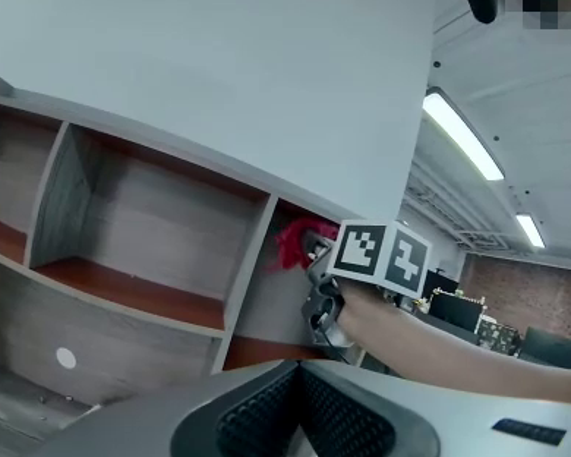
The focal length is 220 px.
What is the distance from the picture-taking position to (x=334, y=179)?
47.9cm

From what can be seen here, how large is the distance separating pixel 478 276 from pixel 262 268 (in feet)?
18.948

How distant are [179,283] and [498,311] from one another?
18.582 feet

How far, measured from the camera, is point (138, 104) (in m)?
0.357

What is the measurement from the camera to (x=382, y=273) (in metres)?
0.184

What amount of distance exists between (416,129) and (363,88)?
203mm

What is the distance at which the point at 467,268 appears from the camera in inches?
166.89

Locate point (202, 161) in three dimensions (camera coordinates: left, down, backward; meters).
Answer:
(0.109, -0.089, -0.282)

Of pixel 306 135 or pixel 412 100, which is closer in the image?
pixel 306 135

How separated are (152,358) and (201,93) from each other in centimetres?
53.3

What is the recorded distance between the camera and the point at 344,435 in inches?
2.41

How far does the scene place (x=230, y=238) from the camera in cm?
41.7

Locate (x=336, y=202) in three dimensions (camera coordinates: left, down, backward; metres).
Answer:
(-0.111, -0.058, -0.481)

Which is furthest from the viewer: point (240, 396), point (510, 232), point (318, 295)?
point (510, 232)

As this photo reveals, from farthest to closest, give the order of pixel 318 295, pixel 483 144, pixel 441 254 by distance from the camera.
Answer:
1. pixel 441 254
2. pixel 483 144
3. pixel 318 295

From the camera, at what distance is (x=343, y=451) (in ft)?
0.193

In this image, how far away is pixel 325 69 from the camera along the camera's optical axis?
0.470 meters

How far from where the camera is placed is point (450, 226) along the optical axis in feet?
12.270

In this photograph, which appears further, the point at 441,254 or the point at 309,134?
the point at 441,254

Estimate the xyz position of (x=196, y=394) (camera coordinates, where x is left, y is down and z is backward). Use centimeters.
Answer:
(3.5, 6.1, -6.7)

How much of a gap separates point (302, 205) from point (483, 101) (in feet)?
7.433

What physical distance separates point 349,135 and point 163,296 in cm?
50.5

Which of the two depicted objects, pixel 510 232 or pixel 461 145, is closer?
pixel 461 145
